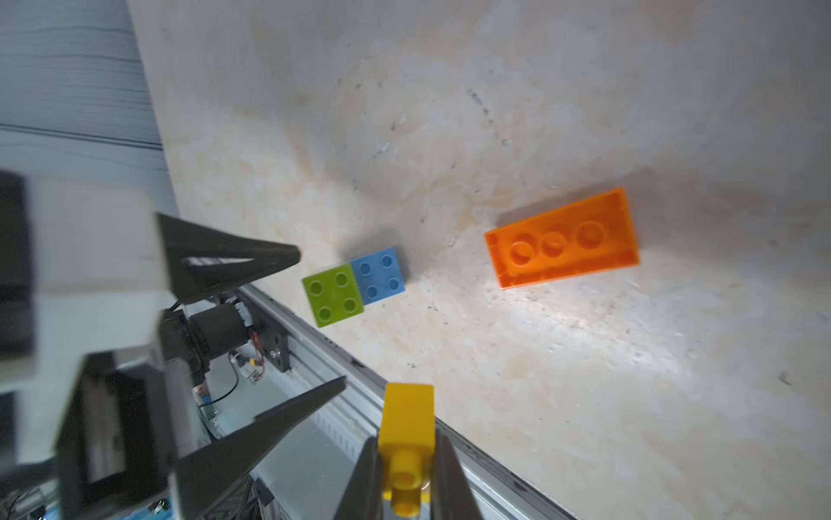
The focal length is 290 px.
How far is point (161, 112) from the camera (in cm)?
42.7
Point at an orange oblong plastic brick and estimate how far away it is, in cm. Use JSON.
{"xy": [575, 241], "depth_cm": 13.7}
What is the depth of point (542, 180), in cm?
14.7
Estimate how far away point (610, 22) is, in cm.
11.6
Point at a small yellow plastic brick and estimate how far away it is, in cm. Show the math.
Pixel: (408, 421)
Edge pixels: (379, 449), (434, 451)
Size in the image = √((434 - 379)² + (451 - 449)²) = 55 px
True size ≈ 1.5 cm
Depth = focal length × true size / size in the image = 290 × 1.5 / 55 = 7.9 cm
